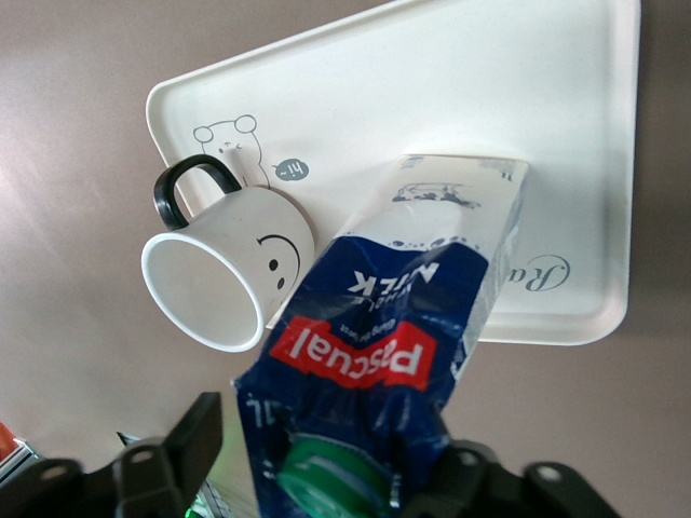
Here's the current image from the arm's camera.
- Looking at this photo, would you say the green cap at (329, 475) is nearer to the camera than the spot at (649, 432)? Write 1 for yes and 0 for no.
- 1
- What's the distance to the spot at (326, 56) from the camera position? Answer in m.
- The range from the camera to the spot at (326, 56) is 0.244 meters.
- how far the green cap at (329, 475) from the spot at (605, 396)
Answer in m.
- Going straight from the green cap at (329, 475) to the spot at (605, 396) covers 0.270 meters.
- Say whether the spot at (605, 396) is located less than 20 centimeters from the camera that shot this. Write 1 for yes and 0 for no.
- 0
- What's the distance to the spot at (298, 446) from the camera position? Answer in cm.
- Relative to the camera, the spot at (298, 446) sits at a depth of 11.6 centimeters.
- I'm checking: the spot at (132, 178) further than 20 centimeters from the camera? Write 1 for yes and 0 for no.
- 1
